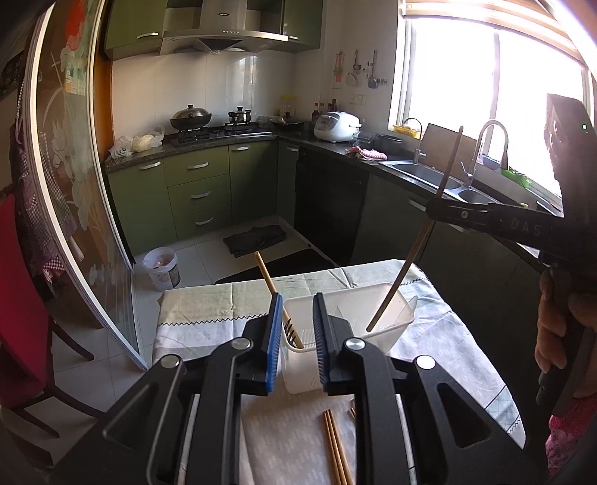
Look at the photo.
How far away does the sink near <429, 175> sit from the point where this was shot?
108.7 cm.
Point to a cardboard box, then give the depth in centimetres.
I can't spot any cardboard box.
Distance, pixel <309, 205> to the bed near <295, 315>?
I can't tell, because I don't see any bed.
